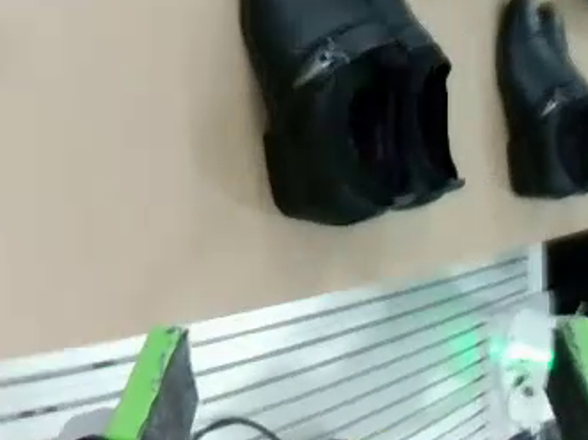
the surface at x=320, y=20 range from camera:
435 millimetres
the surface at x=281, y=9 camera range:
441 millimetres
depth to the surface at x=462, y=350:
942 millimetres
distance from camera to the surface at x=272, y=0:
443 millimetres
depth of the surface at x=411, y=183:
467 millimetres
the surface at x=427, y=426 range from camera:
880 millimetres
